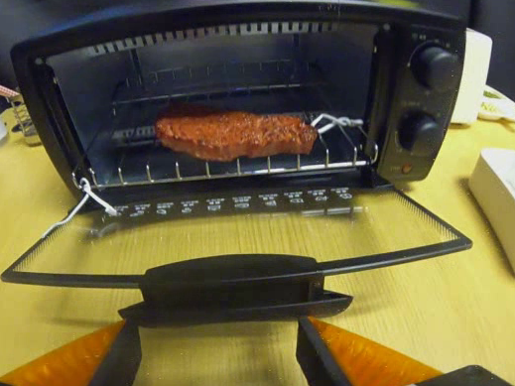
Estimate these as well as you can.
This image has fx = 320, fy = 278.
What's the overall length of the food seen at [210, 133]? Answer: 12.8 centimeters
